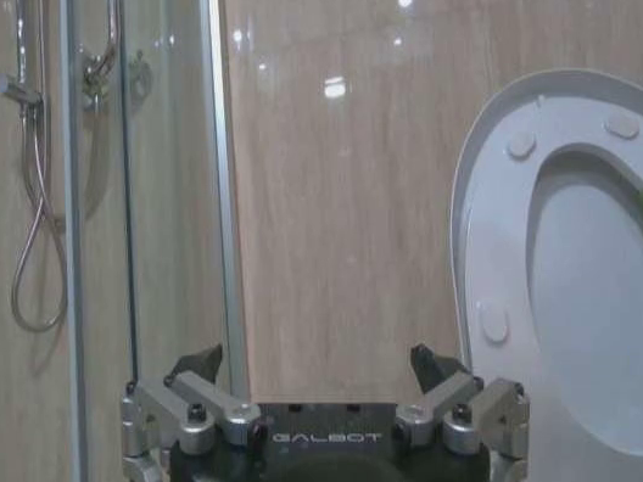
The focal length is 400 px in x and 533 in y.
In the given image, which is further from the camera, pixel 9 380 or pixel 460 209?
pixel 9 380

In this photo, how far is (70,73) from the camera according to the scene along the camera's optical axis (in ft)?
1.526

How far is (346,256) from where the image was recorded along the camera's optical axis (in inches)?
34.21

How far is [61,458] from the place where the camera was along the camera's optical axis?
2.935ft

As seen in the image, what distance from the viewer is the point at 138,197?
538mm

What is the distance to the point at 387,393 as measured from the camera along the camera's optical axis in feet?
2.858

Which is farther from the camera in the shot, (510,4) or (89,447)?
(510,4)

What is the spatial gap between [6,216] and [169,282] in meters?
0.636

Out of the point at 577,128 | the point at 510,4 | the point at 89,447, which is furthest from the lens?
the point at 510,4

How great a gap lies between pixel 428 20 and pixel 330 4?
216mm

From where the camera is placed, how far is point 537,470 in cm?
48.8

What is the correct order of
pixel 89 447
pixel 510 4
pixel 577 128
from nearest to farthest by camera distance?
pixel 89 447
pixel 577 128
pixel 510 4

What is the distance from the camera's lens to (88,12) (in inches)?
19.50

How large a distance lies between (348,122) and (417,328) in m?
0.365

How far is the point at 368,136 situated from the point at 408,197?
132 mm

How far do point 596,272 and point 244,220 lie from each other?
2.118 feet

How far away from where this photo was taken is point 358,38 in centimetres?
88.6

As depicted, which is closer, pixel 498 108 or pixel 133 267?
pixel 133 267

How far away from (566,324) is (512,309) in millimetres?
108

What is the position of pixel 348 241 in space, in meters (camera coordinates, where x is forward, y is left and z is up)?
(0.870, -0.055, -0.001)

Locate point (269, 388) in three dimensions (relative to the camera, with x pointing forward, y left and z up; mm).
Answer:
(881, 119, -247)

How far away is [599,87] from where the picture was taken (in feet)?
1.939

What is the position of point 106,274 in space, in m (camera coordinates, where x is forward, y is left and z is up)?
(0.494, 0.277, -0.032)
